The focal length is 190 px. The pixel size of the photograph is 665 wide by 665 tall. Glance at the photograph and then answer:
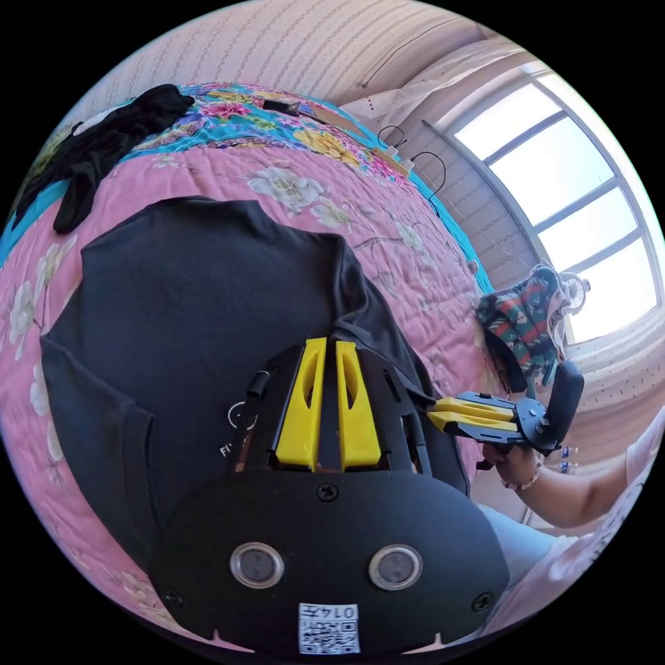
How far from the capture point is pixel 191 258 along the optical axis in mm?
166

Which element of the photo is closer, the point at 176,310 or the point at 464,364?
the point at 176,310

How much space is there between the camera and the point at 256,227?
0.206 meters

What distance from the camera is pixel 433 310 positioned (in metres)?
0.380

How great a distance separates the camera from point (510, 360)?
1.447 ft

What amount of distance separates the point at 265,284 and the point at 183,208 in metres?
0.147

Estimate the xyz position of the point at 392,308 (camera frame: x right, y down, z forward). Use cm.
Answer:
(9.2, -4.9, 30.6)

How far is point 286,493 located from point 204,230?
257 mm

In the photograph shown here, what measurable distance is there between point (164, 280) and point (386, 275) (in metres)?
0.325

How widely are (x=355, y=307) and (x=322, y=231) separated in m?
0.137

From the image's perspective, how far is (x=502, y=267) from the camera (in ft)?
3.601

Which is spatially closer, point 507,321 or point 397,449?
point 397,449

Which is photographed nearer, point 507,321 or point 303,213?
point 303,213

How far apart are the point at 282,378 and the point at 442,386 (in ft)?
1.071

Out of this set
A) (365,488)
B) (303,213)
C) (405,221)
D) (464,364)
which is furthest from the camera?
(405,221)

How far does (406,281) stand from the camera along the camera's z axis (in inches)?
14.00

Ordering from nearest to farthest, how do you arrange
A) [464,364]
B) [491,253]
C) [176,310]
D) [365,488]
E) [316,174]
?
[365,488], [176,310], [316,174], [464,364], [491,253]

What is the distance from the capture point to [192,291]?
0.535 feet

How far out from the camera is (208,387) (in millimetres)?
156

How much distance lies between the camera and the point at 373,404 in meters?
0.079

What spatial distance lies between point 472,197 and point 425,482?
1851 mm

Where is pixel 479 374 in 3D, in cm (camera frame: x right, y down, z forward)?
(37.8, 9.3, 42.3)

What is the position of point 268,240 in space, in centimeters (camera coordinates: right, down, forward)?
(-8.5, -12.3, 21.8)
